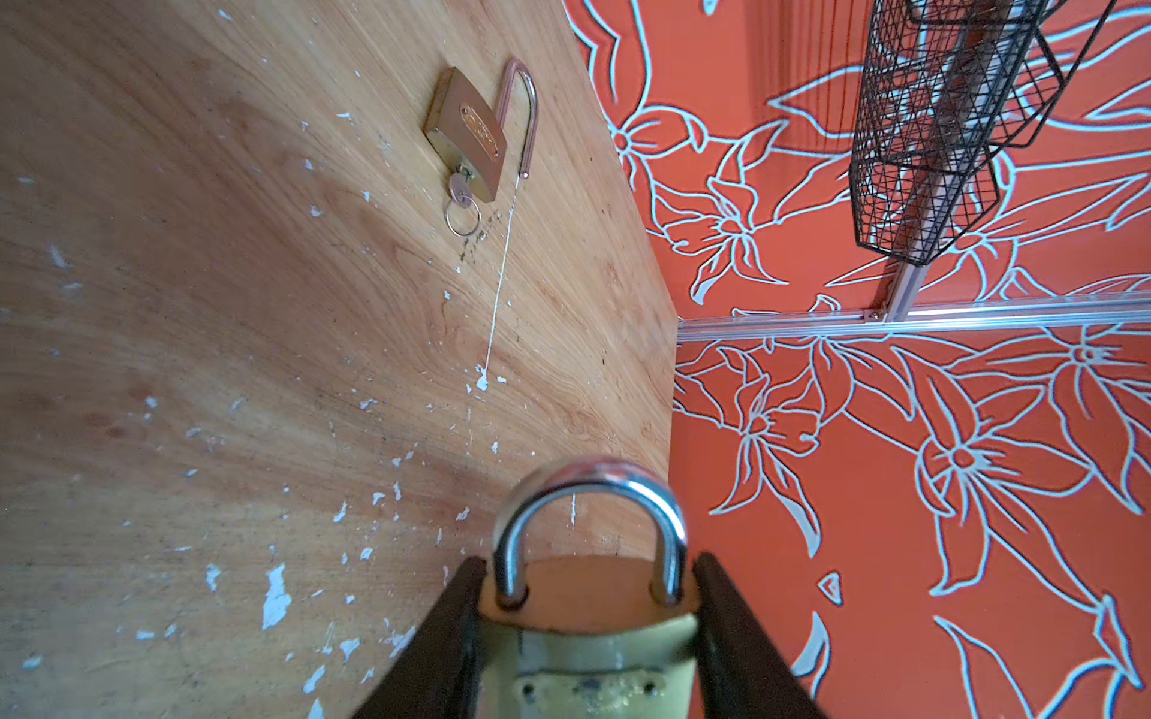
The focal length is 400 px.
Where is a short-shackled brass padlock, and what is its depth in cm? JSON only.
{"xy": [589, 625], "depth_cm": 7.2}
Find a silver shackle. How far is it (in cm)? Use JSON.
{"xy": [609, 475], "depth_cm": 7.5}
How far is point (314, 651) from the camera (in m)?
0.163
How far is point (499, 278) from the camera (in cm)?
28.6
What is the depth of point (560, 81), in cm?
38.6
